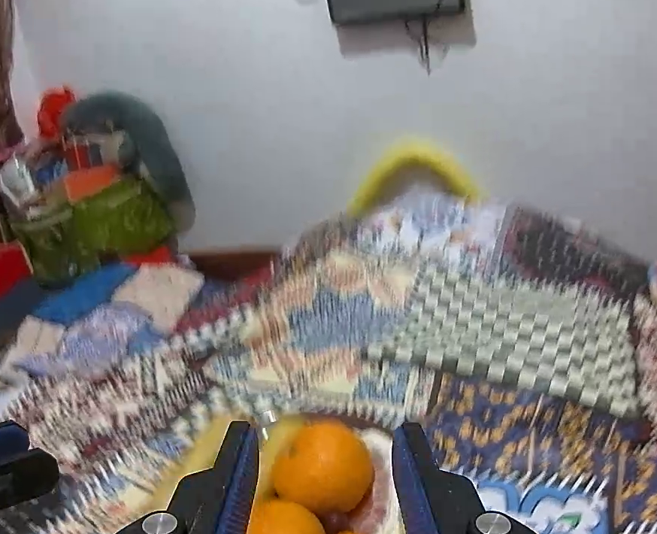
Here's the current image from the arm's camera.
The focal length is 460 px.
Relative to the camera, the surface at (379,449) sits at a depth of 12in.
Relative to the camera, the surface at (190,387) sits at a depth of 18in.
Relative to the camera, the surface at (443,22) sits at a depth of 47in.
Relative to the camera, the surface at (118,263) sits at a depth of 47in.
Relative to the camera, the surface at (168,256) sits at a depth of 46in.
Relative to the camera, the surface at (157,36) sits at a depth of 59in.
